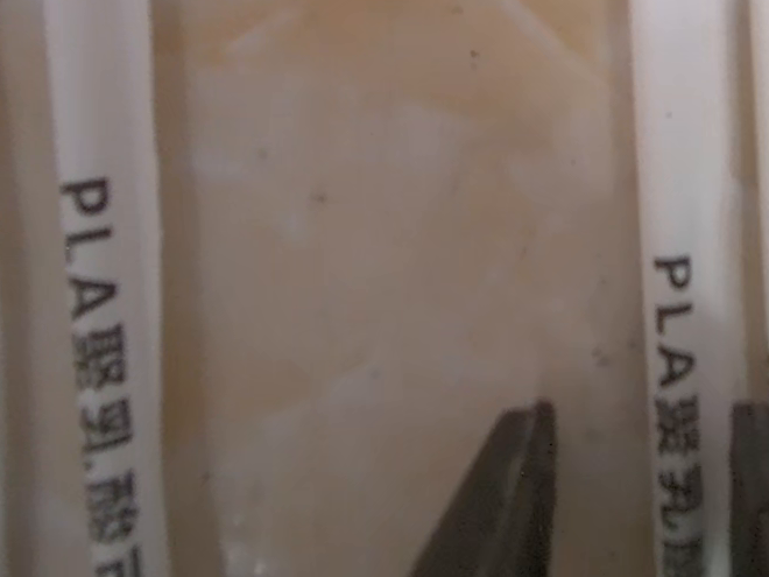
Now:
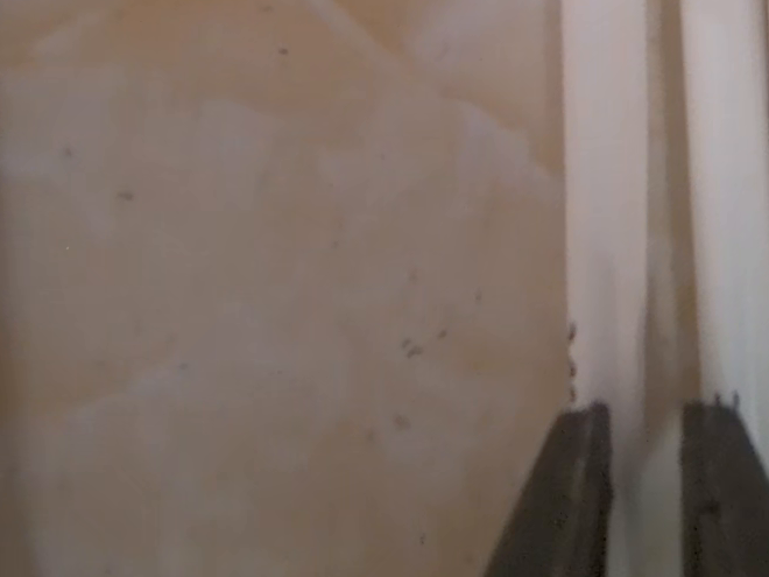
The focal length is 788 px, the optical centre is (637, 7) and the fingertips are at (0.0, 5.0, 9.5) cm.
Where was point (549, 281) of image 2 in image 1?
[739, 293]
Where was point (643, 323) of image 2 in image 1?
out of view
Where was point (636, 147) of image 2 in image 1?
out of view
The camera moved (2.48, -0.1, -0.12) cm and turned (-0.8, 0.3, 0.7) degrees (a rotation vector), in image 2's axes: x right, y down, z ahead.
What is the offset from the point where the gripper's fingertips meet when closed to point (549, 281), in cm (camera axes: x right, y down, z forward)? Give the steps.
Same point in image 1: (739, 293)
Lens distortion: small
Without the rotation = (739, 293) rotated by (0.8, -0.3, -0.7) degrees = (738, 279)
Shift in x = 738 − 549 = 189 px
Pixels from centre = 738 − 637 = 101 px
Depth = (focal length × move right − pixels from centre × move ahead) ÷ shift = (788 × 2.48 − 101 × (-0.12)) ÷ 189 = (1954.24 − (-12.12)) ÷ 189 = 1966.36 ÷ 189 = 10.4 cm
Right of the camera ≈ -1.2 cm
Down from the camera ≈ 3.4 cm
Offset = (right, down, depth) − fingertips = (-1.2, 3.4, 10.4) − (0.0, 5.0, 9.5) = (-1.2, -1.6, 0.9) cm
If I closed now, would that point be between the fingertips? no
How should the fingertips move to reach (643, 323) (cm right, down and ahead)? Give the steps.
Same point in image 1: out of view, so can't triangulate
Depth by eye ≈ 10.4 cm
Right of the camera ≈ 0.1 cm
Down from the camera ≈ 3.9 cm
Offset = (right, down, depth) − fingertips = (0.1, 3.9, 10.4) − (0.0, 5.0, 9.5) = (0.1, -1.1, 0.9) cm
If I closed now, would that point be between the fingertips? maybe
